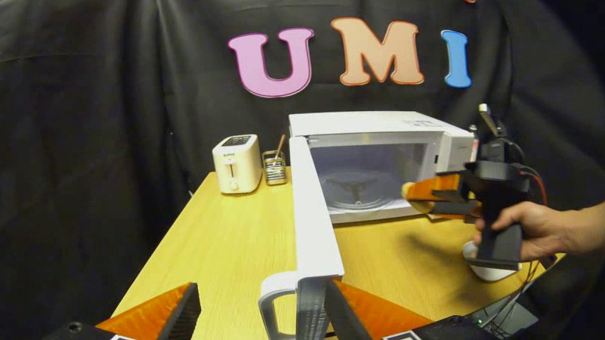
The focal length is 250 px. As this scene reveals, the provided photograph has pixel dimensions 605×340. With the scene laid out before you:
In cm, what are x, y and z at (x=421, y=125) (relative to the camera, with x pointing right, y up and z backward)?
(28.4, 11.8, -51.0)

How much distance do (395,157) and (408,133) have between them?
20.2 cm

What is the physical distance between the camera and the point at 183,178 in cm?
94.6

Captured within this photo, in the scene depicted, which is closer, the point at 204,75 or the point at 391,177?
the point at 391,177

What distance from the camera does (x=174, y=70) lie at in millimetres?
782

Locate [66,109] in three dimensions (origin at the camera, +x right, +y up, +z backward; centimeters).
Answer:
(-58.3, 19.3, -36.8)

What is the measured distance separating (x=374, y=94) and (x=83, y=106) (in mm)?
976

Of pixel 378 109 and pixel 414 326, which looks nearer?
pixel 414 326

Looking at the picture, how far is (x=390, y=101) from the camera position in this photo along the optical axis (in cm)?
88.6

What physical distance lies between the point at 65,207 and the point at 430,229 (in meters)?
0.920

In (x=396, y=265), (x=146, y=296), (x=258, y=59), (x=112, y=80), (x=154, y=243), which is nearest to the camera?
(x=146, y=296)

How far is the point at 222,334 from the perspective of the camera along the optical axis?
281mm

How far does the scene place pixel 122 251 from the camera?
1.787ft

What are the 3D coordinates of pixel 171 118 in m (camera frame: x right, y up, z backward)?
(-0.522, 0.248, -0.852)

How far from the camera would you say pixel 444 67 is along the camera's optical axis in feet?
2.688

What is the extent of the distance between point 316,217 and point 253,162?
1.879ft

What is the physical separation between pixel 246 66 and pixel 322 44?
0.304 metres

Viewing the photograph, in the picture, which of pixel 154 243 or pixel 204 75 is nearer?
pixel 154 243

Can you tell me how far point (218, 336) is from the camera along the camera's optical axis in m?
0.276

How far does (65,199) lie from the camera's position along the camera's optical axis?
36.8 cm

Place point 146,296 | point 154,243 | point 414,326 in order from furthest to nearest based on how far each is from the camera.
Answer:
point 154,243 → point 146,296 → point 414,326

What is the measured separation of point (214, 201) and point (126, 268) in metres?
0.395

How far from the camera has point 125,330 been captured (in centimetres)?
6.0
